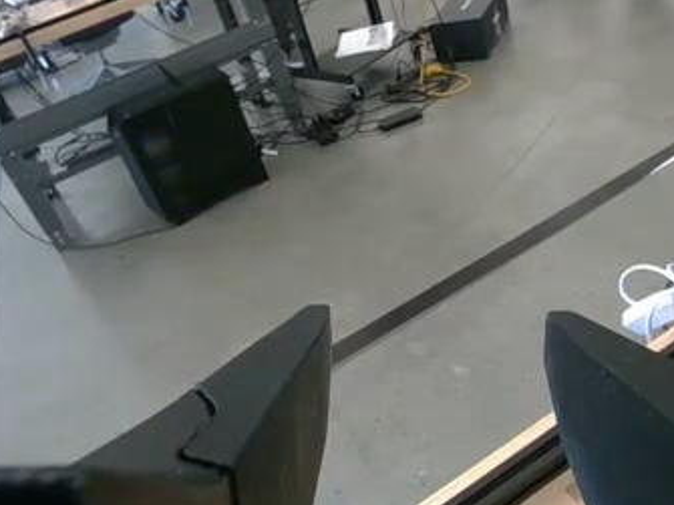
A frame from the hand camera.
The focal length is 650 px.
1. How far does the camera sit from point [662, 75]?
2.51 m, roughly.
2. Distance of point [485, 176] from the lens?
Maybe 2.32 m.
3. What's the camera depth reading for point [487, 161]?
Maybe 2.39 m.
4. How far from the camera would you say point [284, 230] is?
That's 2.43 m.
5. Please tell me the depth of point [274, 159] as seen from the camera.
Roughly 2.91 m.
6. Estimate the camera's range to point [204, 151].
About 2.59 m from the camera.
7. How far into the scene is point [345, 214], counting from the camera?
The camera is 2.39 m from point [345, 214].
